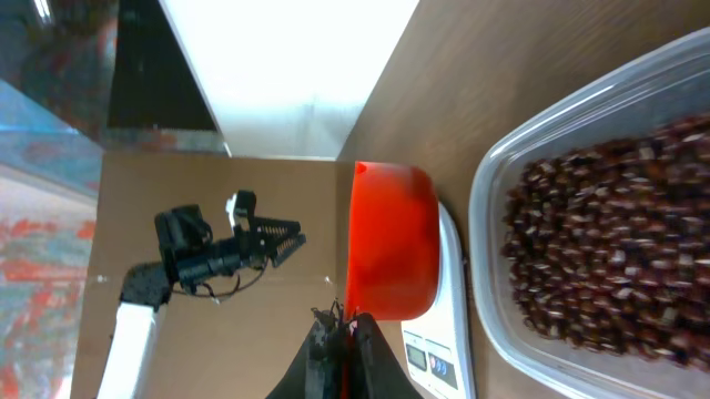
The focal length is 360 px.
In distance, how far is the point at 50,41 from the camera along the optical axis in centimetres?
158.9

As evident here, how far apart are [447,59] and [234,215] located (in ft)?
1.340

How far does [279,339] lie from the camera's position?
112.2cm

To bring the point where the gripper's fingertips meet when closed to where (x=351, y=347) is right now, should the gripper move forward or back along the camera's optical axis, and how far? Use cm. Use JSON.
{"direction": "back", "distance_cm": 1.7}

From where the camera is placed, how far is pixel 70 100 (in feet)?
6.052

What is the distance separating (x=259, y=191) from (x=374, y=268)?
1.133 metres

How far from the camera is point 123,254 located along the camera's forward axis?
1063 mm

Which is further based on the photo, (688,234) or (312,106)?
(312,106)

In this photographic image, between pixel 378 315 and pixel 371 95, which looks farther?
pixel 371 95

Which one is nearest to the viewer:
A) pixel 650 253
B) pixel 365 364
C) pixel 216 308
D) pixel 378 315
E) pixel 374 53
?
pixel 365 364

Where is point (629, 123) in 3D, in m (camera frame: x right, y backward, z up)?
(0.108, -0.139, 0.029)

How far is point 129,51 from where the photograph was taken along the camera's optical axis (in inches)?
65.97

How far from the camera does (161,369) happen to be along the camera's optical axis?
104.0 cm

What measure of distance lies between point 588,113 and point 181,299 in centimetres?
117.6

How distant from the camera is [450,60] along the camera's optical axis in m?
0.415

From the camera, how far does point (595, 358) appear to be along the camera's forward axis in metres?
0.150

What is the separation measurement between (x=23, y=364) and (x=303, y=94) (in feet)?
7.503

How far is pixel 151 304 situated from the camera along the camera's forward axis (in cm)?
54.6

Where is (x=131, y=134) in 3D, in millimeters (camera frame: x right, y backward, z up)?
(-1265, -2052, 366)

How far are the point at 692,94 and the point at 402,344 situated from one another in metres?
0.499

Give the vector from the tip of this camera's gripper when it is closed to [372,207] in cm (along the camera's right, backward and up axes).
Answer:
(0.7, -2.2, 3.2)

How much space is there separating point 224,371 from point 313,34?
97.3cm

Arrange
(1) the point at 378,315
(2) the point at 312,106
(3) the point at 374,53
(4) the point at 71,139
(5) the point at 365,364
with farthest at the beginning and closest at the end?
(4) the point at 71,139
(2) the point at 312,106
(3) the point at 374,53
(1) the point at 378,315
(5) the point at 365,364

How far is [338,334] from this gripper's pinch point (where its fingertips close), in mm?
16

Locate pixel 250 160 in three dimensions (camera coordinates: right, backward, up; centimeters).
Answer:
(-34.4, -121.7, 12.9)

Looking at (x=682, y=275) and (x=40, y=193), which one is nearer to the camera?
(x=682, y=275)

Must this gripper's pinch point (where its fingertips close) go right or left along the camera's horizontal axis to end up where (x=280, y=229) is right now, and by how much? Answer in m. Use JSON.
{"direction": "left", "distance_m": 0.116}
